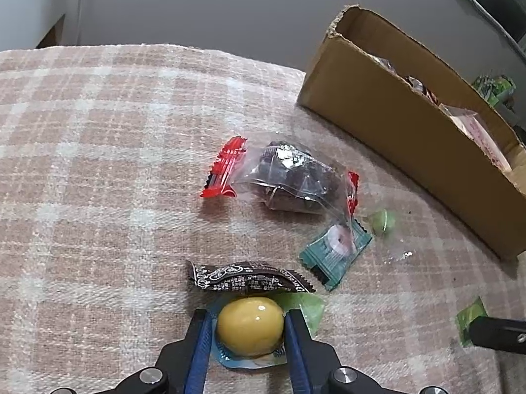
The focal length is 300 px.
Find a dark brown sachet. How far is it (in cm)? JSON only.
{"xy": [249, 280], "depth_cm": 11.4}
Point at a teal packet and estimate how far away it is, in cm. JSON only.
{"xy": [335, 251], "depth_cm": 15.2}
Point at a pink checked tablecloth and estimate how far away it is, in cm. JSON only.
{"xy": [32, 209], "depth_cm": 11.8}
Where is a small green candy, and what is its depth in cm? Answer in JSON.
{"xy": [383, 221], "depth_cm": 17.9}
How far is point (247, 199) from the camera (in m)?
0.156
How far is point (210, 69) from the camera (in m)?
0.196
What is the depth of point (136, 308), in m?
0.116
